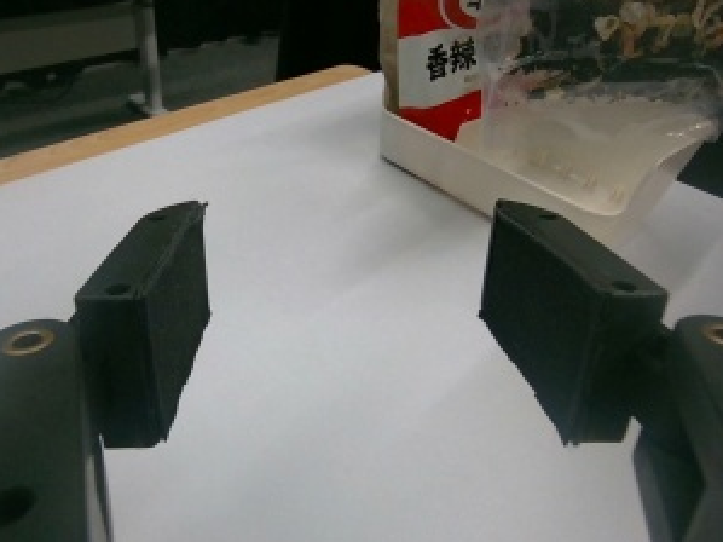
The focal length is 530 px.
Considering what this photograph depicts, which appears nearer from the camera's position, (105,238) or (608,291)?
(608,291)

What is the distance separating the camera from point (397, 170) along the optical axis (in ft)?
1.616

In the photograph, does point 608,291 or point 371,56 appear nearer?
point 608,291

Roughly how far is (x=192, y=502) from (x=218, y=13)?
2.594 m

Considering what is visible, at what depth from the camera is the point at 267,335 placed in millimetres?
312

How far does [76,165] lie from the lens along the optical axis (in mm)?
416

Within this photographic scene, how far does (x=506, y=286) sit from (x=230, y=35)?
9.009ft

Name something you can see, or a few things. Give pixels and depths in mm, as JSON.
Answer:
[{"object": "tray", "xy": [479, 170], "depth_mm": 422}, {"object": "bag", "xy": [579, 47], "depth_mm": 282}]

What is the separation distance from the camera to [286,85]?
645 mm

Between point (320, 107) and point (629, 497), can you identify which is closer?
point (629, 497)

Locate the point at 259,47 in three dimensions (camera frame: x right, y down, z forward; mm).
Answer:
(-516, -1129, 2594)

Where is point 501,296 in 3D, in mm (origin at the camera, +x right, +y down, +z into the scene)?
(28, 5, 108)

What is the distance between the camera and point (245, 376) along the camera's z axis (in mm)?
286

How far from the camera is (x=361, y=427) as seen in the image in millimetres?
275

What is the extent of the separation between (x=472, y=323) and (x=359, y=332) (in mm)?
78

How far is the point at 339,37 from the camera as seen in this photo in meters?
1.394

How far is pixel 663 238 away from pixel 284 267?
1.093ft

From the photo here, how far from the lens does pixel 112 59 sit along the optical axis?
2119 millimetres
